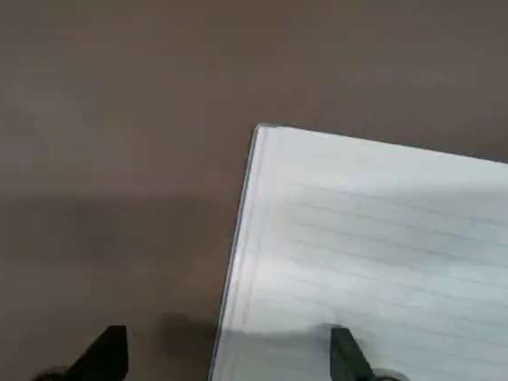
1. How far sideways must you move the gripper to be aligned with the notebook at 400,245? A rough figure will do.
right 7 centimeters
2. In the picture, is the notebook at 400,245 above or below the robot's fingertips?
above
